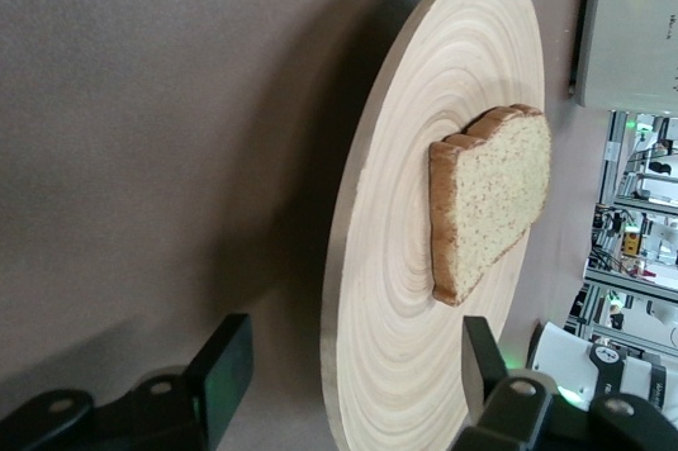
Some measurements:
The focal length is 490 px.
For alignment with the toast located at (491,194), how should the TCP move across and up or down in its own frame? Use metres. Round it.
0.08 right / 0.03 up
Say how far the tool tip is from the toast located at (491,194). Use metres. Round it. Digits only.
0.20
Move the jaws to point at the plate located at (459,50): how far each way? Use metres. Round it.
0.05 right / 0.12 up
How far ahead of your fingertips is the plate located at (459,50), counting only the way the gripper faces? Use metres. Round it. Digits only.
0.13
